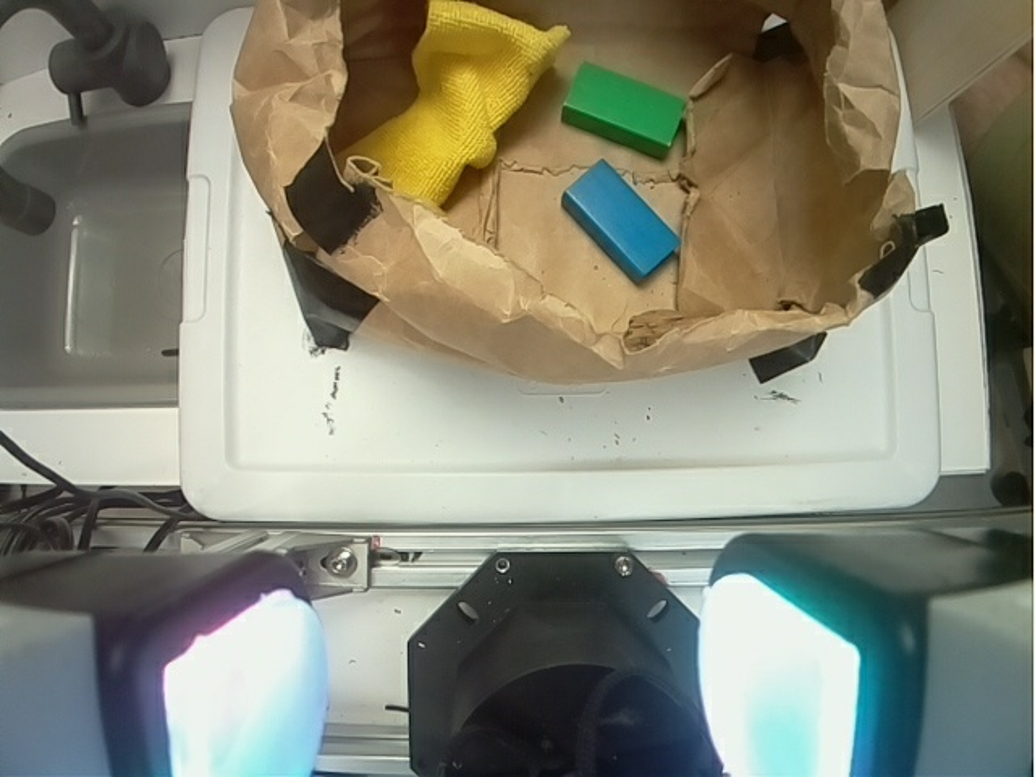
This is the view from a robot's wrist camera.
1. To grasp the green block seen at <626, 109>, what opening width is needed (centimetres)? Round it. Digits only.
3
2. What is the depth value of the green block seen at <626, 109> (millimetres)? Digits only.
273
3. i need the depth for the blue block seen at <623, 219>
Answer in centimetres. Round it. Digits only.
27
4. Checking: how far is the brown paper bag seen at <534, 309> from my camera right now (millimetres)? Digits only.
154
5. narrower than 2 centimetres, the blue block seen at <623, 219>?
no
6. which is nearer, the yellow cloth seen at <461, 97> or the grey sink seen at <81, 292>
yellow cloth
